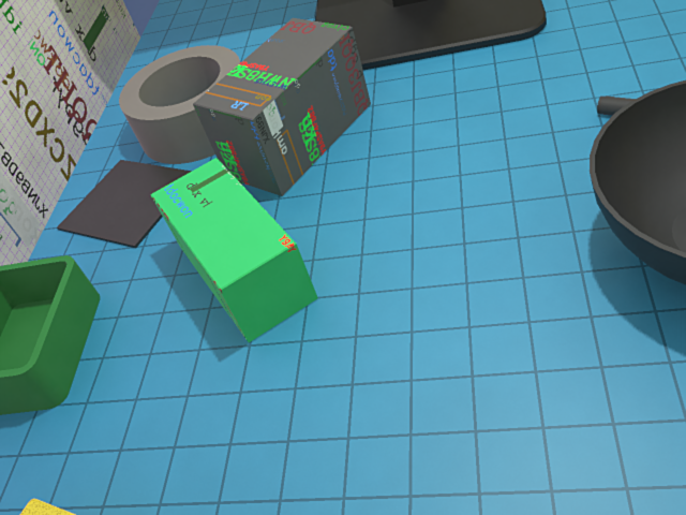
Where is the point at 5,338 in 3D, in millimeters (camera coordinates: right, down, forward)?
(-246, 59, 524)

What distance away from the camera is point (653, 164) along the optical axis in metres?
0.467

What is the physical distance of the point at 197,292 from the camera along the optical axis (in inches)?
20.27

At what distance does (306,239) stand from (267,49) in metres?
0.166

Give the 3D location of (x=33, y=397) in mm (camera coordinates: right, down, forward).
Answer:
(-199, 90, 462)

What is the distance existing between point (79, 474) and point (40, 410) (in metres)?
0.066

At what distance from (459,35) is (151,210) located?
12.37 inches

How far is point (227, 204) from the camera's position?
0.487 metres

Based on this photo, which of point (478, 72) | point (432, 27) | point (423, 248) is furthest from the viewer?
point (432, 27)

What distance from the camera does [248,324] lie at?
0.461 metres

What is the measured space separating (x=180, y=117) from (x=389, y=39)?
21.4cm

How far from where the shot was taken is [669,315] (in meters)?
0.411

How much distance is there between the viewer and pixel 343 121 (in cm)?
60.0

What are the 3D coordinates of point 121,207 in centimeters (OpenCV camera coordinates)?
(-18.6, -4.2, 60.2)

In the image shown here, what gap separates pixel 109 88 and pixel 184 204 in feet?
1.394

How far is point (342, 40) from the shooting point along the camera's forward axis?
1.862 feet

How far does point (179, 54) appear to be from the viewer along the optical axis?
0.669 meters

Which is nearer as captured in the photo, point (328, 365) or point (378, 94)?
point (328, 365)

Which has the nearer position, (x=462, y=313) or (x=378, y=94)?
(x=462, y=313)

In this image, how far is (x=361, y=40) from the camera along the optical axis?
68.5 cm

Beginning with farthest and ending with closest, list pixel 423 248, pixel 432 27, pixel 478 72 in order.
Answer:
pixel 432 27 > pixel 478 72 > pixel 423 248

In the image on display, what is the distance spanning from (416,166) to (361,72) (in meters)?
0.105
